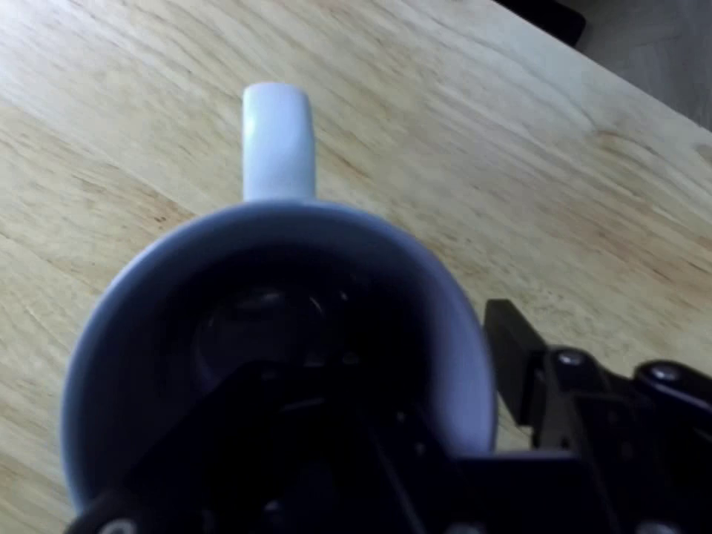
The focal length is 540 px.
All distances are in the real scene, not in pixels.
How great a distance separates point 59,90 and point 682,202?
0.27m

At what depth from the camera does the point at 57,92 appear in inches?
8.97

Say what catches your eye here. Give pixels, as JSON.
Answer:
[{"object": "handle", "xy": [279, 140]}]

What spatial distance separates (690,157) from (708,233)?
0.03m

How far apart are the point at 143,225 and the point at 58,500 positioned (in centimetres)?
13.3

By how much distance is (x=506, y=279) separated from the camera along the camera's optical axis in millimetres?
234

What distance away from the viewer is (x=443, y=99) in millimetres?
228

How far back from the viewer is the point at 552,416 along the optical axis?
126 mm

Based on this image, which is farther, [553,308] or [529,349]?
[553,308]

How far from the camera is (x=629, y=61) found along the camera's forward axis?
90.6cm

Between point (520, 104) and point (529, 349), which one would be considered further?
point (520, 104)

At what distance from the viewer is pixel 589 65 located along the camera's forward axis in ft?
0.74

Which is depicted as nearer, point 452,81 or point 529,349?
point 529,349

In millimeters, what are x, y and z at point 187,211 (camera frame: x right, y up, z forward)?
(-73, 24, 232)

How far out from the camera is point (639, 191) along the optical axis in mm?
231

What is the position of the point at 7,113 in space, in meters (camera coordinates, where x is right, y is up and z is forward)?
(-0.150, 0.066, 0.229)

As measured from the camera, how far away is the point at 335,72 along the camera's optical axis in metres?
0.23

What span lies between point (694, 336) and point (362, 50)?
185 millimetres
